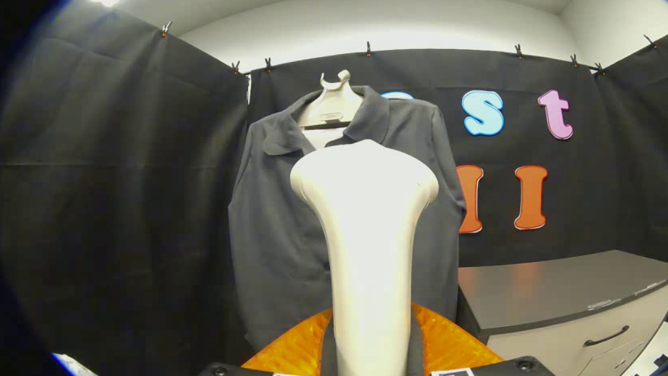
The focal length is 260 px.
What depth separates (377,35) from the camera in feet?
4.96

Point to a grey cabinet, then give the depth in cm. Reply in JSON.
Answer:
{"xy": [573, 317], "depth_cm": 22.6}

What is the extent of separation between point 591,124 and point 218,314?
84.39 inches

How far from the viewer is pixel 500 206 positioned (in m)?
1.01

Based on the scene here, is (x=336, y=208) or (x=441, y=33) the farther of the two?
(x=441, y=33)

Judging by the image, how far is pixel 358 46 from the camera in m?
1.53

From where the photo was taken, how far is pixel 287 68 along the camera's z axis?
1.37m

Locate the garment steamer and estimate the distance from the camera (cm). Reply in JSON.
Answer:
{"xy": [366, 260], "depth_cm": 11.2}

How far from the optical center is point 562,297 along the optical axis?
29.9 cm

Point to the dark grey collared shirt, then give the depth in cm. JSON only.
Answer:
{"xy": [268, 221], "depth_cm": 48.7}

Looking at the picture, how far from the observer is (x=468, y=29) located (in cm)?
135.7

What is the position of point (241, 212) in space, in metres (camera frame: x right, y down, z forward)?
(-0.181, 0.053, 0.491)

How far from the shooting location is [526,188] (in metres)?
0.98

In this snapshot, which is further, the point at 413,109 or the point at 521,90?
the point at 521,90

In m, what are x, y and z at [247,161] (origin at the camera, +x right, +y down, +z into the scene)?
(-0.182, -0.064, 0.531)

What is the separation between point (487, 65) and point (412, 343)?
148.1 centimetres

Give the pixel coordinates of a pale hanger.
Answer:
[332, 110]

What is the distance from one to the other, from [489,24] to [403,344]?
2.20m

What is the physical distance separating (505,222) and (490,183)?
0.715 feet

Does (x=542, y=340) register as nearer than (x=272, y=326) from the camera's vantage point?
Yes

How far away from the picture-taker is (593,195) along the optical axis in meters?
0.85
